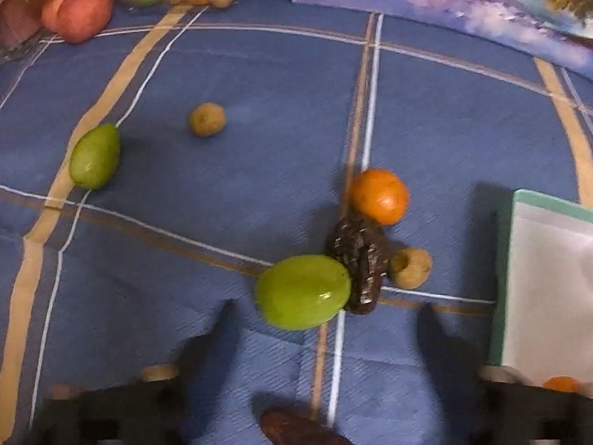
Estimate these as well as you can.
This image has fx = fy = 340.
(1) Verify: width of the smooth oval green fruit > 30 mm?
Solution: yep
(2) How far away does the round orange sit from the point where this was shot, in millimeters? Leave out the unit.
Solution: 199
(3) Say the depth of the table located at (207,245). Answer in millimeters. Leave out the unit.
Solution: 206
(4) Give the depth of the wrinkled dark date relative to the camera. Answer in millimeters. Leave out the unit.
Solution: 179
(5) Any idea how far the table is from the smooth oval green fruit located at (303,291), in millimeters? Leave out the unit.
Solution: 79
